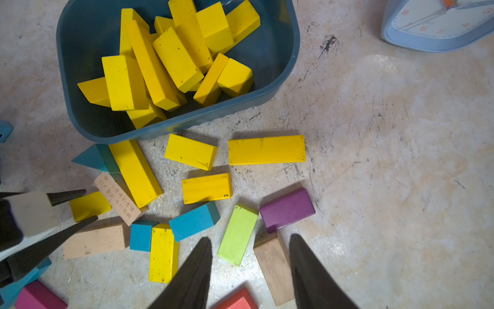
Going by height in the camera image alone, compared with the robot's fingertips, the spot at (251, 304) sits lower.
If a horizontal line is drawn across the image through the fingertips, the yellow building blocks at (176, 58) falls above it.
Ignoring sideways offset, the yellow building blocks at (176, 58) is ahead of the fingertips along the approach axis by 0.148 meters.
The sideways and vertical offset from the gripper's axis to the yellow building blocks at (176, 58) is 0.081 meters left and 0.089 meters up.
